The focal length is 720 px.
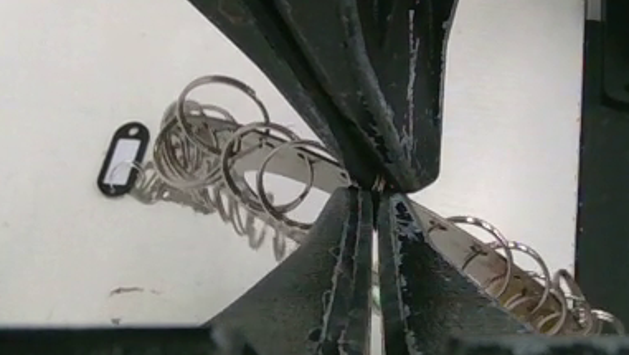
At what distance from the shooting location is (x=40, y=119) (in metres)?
0.438

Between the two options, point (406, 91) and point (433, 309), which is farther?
point (406, 91)

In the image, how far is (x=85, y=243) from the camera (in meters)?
0.399

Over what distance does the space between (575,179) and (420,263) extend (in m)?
0.315

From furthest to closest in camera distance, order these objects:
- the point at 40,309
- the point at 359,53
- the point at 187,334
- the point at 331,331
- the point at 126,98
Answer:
the point at 126,98
the point at 40,309
the point at 359,53
the point at 331,331
the point at 187,334

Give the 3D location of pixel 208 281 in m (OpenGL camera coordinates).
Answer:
(-0.053, -0.053, -0.381)

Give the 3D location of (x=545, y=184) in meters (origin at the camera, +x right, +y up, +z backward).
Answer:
(0.127, -0.004, -0.386)

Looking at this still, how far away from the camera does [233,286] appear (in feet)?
1.239

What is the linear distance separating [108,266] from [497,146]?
22.0cm

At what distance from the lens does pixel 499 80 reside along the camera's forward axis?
1.371 feet

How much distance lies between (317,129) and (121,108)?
1.080ft

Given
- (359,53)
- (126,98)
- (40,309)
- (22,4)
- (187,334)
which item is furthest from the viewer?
(22,4)

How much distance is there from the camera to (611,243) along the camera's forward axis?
0.369 metres

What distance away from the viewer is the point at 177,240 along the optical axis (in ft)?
1.289

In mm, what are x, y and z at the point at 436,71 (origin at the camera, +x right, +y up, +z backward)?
(23, 20, -130)

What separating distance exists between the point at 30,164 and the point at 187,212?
100 millimetres

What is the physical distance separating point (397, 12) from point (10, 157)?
363mm

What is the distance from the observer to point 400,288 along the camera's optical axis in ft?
0.302

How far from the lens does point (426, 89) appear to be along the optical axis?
12.9 cm

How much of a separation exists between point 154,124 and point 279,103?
74 mm

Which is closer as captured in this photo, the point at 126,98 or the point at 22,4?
the point at 126,98

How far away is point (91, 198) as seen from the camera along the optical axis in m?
0.411

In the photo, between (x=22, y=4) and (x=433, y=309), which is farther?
(x=22, y=4)
